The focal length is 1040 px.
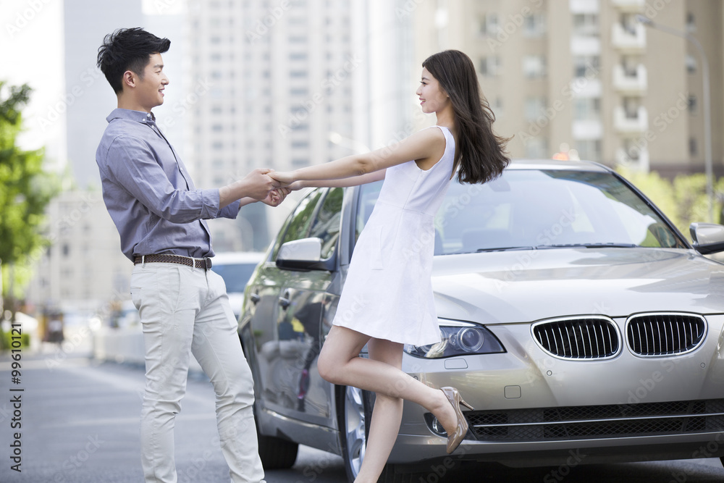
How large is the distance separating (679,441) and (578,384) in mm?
500

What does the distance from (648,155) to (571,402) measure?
6100 centimetres

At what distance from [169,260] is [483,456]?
1.47 metres

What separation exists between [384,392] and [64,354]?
1528 inches

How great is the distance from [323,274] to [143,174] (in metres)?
1.52

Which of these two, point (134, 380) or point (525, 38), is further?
point (525, 38)

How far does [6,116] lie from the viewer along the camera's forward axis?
20.8m

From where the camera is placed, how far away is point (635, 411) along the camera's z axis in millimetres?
4152

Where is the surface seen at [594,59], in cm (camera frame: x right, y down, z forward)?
(1452, -1137, 6488)

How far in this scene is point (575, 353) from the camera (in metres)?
4.11

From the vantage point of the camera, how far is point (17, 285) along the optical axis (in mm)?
47969

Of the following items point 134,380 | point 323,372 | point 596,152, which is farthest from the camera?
point 596,152

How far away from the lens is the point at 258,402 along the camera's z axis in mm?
6098

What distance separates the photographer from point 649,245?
536cm

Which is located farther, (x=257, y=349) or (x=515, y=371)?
(x=257, y=349)

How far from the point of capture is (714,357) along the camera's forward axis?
13.7 feet

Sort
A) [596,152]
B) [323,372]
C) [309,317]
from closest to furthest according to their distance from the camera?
[323,372] < [309,317] < [596,152]

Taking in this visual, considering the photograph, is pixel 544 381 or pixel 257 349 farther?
pixel 257 349

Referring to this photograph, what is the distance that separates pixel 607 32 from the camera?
2554 inches

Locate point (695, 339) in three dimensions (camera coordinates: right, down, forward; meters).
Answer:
(1.36, 0.40, 4.22)

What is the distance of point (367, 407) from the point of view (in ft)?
14.4

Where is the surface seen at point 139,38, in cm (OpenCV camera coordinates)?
(-90, -82, 418)

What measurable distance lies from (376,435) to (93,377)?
1784 centimetres
